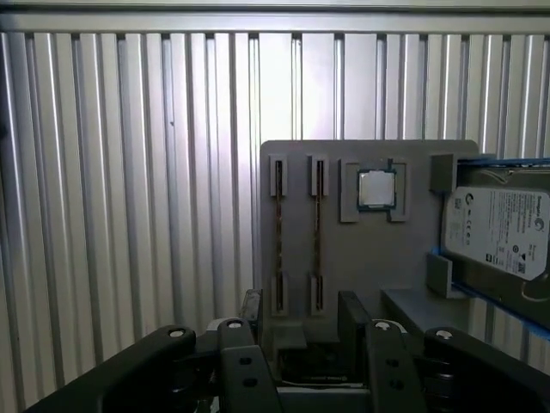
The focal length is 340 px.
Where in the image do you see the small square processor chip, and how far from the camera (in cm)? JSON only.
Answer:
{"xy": [375, 188], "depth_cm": 30.3}

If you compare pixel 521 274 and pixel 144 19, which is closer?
pixel 521 274

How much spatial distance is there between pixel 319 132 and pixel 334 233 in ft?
0.31

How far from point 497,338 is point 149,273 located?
0.36 m

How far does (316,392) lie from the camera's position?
0.272 feet

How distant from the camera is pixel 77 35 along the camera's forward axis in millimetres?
299

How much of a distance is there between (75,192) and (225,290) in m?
0.17

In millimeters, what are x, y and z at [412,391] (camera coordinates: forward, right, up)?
(77, 31, -41)

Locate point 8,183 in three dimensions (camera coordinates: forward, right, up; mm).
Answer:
(310, -247, 25)

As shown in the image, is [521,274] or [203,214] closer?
[521,274]

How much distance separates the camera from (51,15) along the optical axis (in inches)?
11.56

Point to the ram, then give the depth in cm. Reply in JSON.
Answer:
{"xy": [278, 231], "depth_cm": 31.3}

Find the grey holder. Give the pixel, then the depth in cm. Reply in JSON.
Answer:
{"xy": [361, 257], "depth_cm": 32.1}

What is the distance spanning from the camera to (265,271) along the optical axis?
0.32m

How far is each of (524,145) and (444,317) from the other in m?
0.18

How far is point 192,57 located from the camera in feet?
0.99

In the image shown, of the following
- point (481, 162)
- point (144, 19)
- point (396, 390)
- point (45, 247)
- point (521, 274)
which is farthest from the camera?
point (45, 247)

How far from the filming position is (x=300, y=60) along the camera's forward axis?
308mm

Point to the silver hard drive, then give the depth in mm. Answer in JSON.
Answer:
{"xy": [495, 228], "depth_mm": 246}

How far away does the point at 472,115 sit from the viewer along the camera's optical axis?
319 mm

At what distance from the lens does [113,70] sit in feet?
0.99
